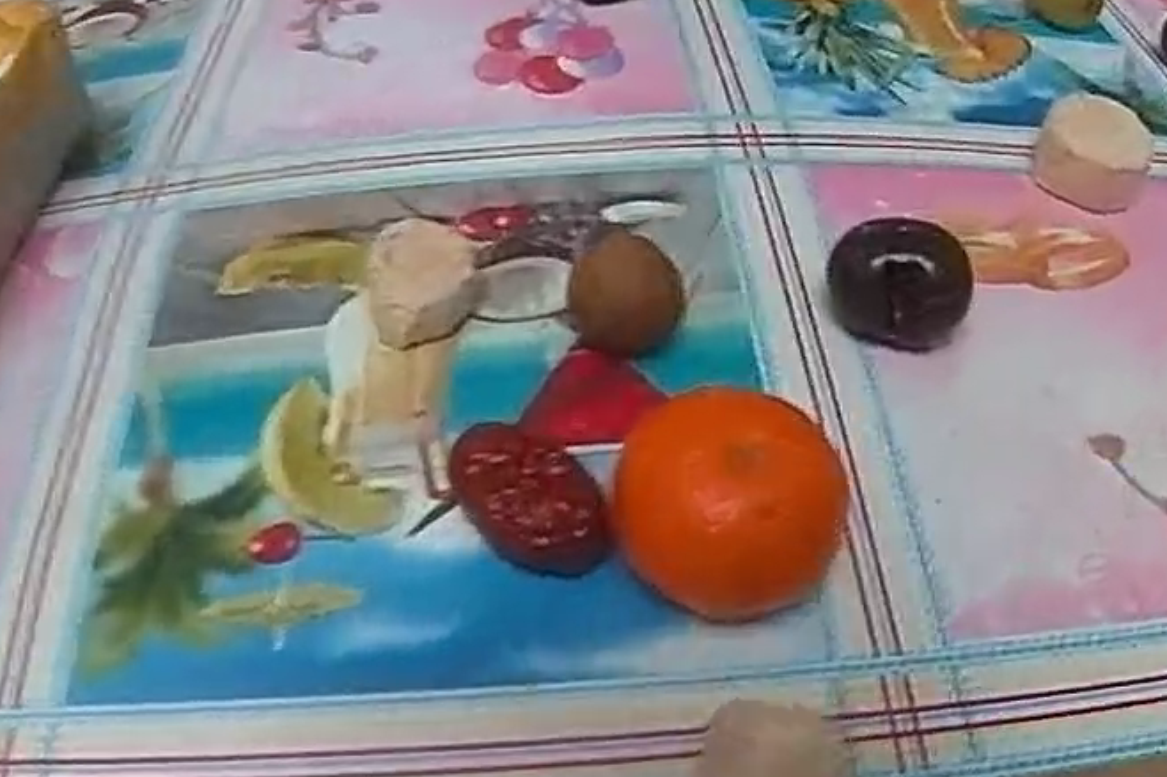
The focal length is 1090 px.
Input: Guess how far the orange @ (724, 486) is from the lens. Measure in inches. A rough figure will do.
Output: 6 inches.
Input: Compared to 0.68 inches, is the orange @ (724, 486) wider? Reply YES or NO.
Output: YES.
